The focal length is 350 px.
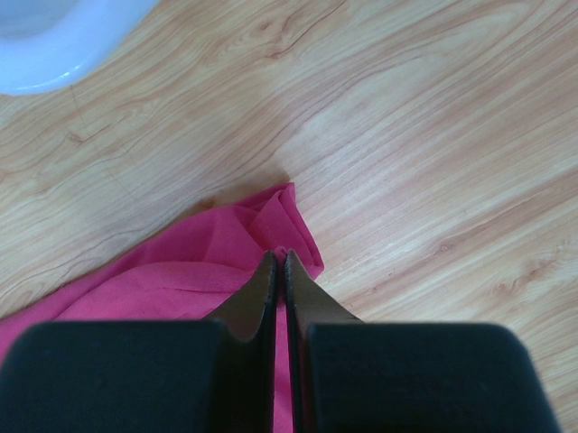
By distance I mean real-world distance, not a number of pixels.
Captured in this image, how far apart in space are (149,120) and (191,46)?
47 millimetres

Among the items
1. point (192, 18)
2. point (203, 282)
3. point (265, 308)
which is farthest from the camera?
point (203, 282)

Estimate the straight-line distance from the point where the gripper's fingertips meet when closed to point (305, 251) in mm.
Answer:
65

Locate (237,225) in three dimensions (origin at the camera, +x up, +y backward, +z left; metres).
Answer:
(-0.007, -0.208, 0.028)

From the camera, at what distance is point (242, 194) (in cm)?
21.6

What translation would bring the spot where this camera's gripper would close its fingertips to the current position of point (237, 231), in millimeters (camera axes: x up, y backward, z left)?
(11, -59, 27)

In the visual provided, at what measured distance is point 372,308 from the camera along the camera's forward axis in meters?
0.247

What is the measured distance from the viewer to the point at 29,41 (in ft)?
0.293

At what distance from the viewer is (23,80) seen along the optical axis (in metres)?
0.092

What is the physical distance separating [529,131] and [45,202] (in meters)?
0.299

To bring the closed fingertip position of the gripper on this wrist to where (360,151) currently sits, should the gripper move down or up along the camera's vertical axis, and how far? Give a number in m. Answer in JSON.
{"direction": "up", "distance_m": 0.059}

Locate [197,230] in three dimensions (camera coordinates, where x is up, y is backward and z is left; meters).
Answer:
(-0.009, -0.212, 0.053)

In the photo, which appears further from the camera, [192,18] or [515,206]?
[515,206]

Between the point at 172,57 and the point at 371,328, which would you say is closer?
the point at 371,328

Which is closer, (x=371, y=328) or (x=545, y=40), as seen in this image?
(x=371, y=328)

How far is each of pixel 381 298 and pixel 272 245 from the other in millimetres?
92

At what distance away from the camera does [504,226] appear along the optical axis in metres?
0.231

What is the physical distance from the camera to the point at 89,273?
8.99 inches

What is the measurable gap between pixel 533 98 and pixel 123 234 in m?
0.263

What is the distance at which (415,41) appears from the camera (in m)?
0.191

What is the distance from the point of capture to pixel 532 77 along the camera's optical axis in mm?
200

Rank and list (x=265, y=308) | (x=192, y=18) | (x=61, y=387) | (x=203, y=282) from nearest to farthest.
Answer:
(x=61, y=387) → (x=265, y=308) → (x=192, y=18) → (x=203, y=282)

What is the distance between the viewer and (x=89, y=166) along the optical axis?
0.206 m

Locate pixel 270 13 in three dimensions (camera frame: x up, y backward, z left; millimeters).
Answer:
(107, -184, 8)

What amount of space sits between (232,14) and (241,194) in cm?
9.9

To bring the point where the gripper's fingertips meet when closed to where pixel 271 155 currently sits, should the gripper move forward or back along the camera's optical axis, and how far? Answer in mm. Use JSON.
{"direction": "forward", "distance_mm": 60}

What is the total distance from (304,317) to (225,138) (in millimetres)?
147
